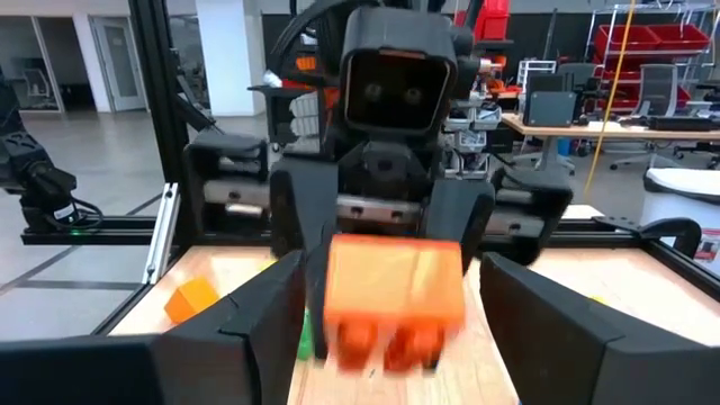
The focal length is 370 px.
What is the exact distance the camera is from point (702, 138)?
1.886 meters

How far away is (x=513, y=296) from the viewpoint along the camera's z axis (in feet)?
0.283

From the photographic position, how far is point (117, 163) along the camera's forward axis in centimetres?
374.0

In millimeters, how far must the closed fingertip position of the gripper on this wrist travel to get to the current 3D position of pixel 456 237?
49

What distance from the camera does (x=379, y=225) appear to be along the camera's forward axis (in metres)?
0.186

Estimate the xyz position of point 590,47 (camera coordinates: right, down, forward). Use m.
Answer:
(2.804, -1.925, 4.404)

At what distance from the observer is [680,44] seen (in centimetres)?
402.7

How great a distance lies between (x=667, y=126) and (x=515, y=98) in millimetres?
823

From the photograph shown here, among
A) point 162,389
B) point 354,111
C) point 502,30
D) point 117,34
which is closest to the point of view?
point 162,389

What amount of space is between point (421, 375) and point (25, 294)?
2.351 meters

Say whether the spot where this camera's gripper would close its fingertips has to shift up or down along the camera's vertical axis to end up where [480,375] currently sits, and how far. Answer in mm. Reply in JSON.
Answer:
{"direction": "down", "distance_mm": 144}

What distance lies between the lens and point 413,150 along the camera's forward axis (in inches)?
7.30

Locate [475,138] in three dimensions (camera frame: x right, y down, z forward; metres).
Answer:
(0.643, -0.372, 2.047)

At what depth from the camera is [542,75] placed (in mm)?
2017

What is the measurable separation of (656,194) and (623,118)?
0.677m

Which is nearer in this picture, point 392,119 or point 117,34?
point 392,119

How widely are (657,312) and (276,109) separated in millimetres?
3454

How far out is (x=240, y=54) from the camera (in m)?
4.508

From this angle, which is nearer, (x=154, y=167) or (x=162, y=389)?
(x=162, y=389)

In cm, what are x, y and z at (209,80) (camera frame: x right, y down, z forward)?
(-192.4, -157.8, 458.1)

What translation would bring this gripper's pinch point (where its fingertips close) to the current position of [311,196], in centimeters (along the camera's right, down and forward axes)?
(-3.1, -2.2, 4.2)

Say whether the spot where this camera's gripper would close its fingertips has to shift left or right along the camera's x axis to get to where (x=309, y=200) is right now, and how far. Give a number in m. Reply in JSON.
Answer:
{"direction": "left", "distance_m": 0.032}

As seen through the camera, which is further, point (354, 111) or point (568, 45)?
point (568, 45)

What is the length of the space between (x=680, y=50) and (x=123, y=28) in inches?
271.26

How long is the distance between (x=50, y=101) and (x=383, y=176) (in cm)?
634.8

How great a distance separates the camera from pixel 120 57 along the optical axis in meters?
4.962

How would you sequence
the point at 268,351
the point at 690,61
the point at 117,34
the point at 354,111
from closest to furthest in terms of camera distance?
the point at 268,351, the point at 354,111, the point at 690,61, the point at 117,34
